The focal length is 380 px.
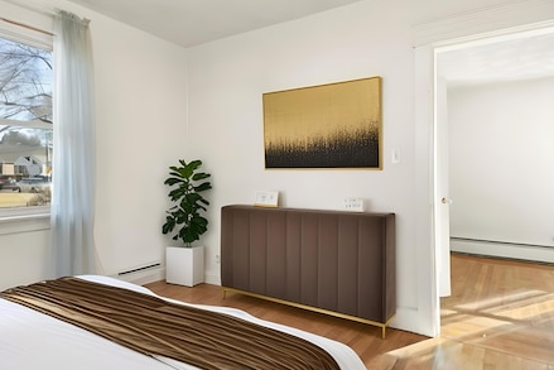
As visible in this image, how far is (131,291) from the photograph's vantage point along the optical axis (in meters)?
2.05

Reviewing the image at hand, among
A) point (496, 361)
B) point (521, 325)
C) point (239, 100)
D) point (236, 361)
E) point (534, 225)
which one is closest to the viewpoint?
point (236, 361)

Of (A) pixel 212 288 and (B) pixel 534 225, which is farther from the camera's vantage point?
(B) pixel 534 225

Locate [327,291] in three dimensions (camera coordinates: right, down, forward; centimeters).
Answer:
(39, 85, 315)

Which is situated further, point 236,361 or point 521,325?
point 521,325

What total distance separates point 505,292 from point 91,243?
13.3ft

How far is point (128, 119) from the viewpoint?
371cm

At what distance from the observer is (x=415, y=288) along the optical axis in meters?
3.14

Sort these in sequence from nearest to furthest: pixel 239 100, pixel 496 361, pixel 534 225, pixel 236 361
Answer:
pixel 236 361 → pixel 496 361 → pixel 239 100 → pixel 534 225

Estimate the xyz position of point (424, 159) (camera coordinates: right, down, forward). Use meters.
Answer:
(1.11, -0.19, 3.08)

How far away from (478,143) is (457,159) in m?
0.37

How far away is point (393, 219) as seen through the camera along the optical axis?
10.3ft

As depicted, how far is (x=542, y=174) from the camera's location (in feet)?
18.6

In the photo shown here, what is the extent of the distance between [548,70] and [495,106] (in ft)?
2.57

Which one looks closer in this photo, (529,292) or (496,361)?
(496,361)

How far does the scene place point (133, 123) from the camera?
3.76m

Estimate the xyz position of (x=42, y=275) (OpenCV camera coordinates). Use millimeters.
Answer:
(-1921, 743, 2943)

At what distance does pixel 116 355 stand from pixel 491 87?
6198 mm

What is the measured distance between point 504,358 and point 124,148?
3.49m

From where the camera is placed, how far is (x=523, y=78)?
5.67m

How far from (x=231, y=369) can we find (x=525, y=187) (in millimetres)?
5824

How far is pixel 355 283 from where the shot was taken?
9.96ft

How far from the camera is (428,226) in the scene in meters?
3.06
